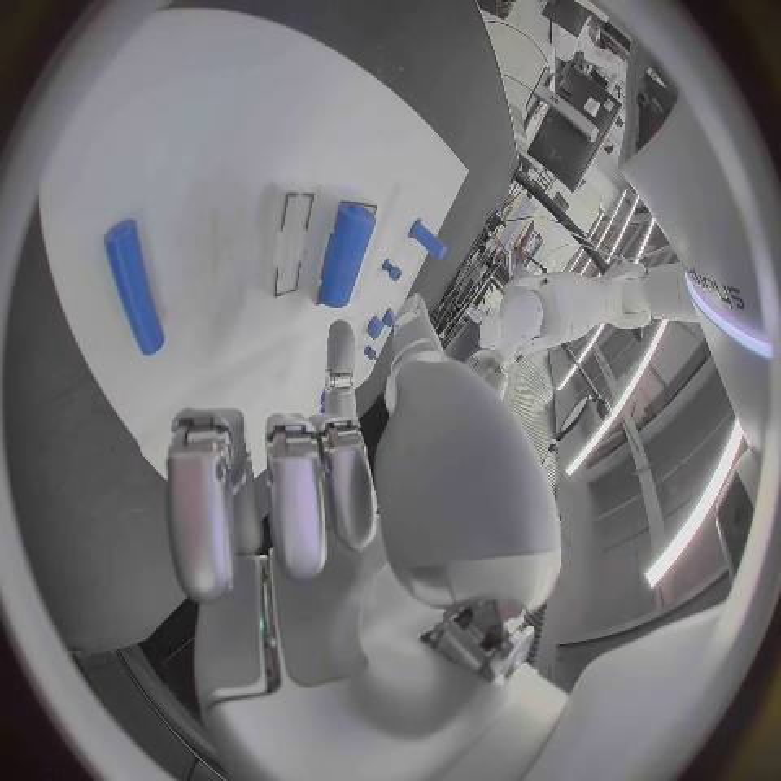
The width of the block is 24 mm.
